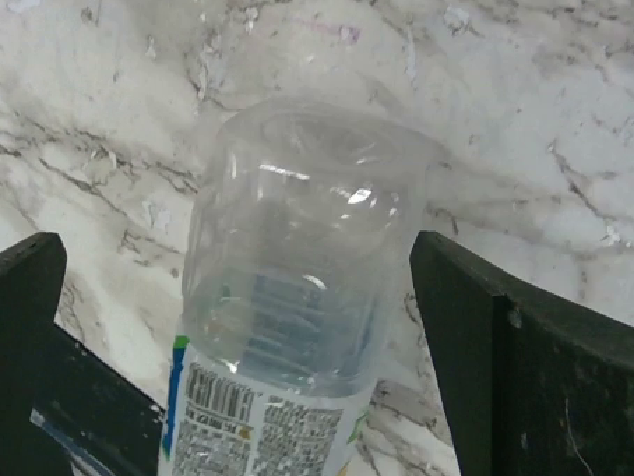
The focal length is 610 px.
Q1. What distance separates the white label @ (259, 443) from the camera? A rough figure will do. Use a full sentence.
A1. The range from the camera to the white label @ (259, 443) is 185 millimeters.

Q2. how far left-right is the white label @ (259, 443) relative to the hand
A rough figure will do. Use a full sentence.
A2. To be in line with the white label @ (259, 443), the fingertips should slide 6 millimeters to the right.

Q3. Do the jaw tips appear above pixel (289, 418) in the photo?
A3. Yes.

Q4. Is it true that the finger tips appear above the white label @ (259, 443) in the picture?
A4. Yes.

